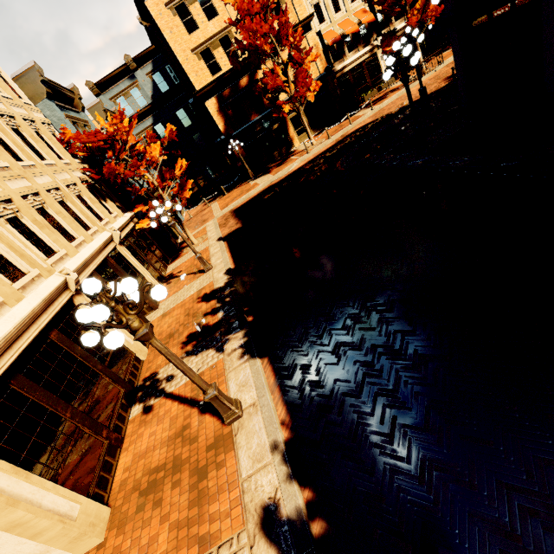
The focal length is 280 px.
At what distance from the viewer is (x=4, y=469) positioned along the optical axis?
432 centimetres

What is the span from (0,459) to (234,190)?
2453 centimetres

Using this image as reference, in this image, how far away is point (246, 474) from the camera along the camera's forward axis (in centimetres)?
452

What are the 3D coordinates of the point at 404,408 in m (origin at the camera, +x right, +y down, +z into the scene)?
(1.93, 1.99, 4.20)

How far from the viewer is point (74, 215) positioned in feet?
36.3

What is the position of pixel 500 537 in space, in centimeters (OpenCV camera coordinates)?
(227, 265, 281)

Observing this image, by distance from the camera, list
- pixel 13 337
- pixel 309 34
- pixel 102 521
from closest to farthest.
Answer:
pixel 102 521, pixel 13 337, pixel 309 34

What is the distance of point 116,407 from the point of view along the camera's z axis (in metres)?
7.23

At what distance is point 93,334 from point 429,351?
538 centimetres

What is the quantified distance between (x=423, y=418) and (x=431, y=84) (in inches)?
894

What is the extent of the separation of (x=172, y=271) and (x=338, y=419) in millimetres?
13558

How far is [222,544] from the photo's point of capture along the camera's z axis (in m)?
3.92

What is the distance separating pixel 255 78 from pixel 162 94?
13719 millimetres

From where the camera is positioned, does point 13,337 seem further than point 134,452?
No

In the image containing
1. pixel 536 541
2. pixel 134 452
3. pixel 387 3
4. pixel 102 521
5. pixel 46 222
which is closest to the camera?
pixel 536 541

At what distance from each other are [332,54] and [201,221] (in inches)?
749

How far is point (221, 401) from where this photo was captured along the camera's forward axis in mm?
5246

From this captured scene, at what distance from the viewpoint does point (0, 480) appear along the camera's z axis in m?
4.25

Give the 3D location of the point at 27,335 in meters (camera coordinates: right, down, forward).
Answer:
(-5.34, 1.25, 5.92)

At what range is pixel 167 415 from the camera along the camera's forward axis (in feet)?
21.9

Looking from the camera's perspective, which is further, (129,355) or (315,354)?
(129,355)

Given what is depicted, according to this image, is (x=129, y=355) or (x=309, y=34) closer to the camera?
(x=129, y=355)

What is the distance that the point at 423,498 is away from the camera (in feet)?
10.9
